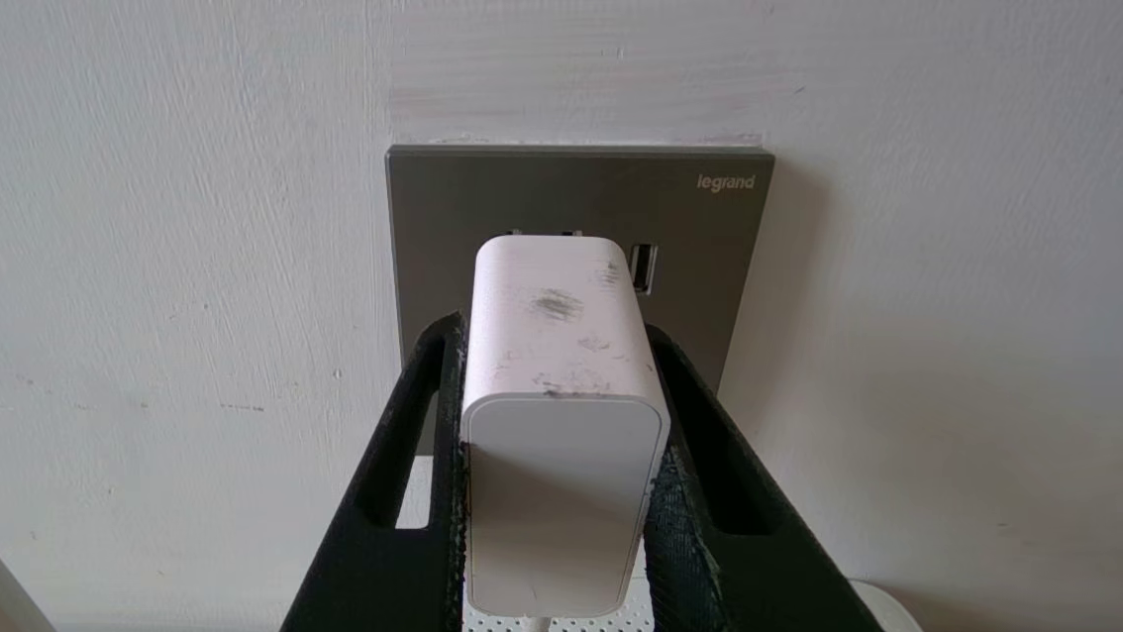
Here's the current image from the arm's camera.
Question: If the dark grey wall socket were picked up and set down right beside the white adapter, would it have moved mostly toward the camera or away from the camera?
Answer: Toward the camera

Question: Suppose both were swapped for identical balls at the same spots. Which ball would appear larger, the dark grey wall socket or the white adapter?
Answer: The white adapter

